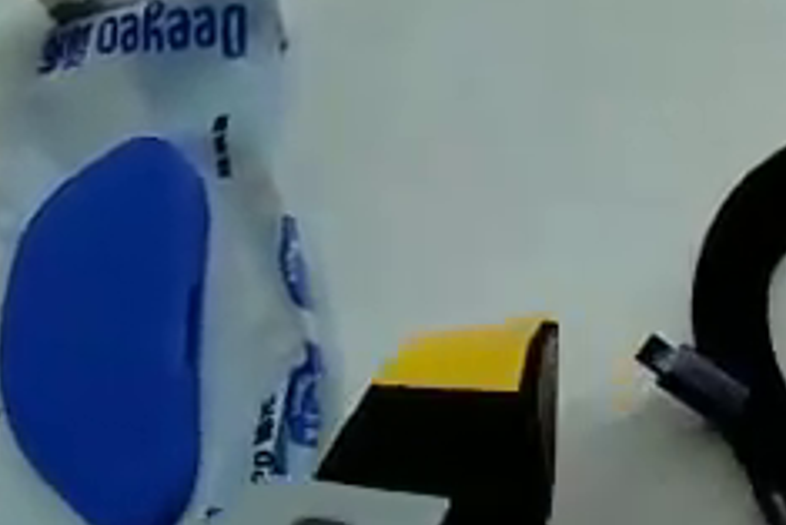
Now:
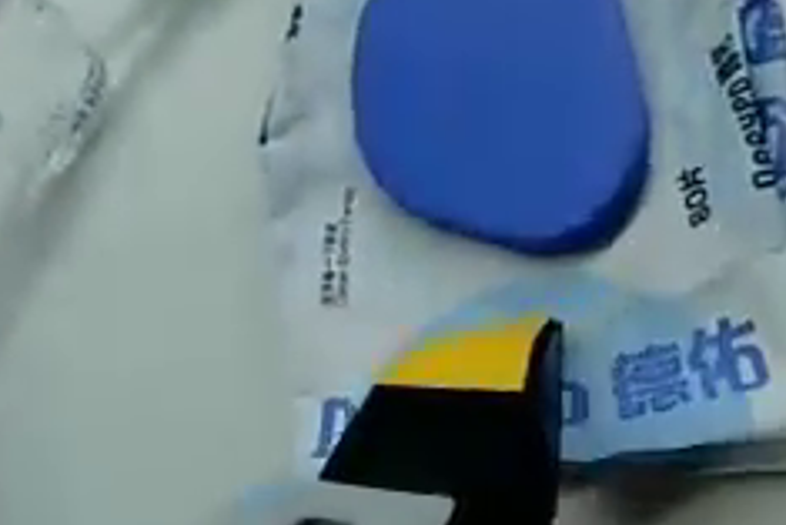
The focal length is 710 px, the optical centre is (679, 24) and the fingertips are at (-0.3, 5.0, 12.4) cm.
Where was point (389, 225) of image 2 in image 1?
[16, 458]
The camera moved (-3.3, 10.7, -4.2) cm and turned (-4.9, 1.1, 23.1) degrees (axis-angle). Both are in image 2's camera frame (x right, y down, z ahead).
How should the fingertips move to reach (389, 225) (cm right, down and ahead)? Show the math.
Match in image 1: (16, 458)
Lens distortion: too large to triangulate
Estimated depth ≈ 15.5 cm
Right of the camera ≈ -6.9 cm
Down from the camera ≈ 4.8 cm
From the fingertips = (right, down, depth) - fingertips = (-6.9, 4.8, 15.5) - (-0.3, 5.0, 12.4) = (-6.6, -0.2, 3.1) cm
Would the fingertips close on that exact spot? no
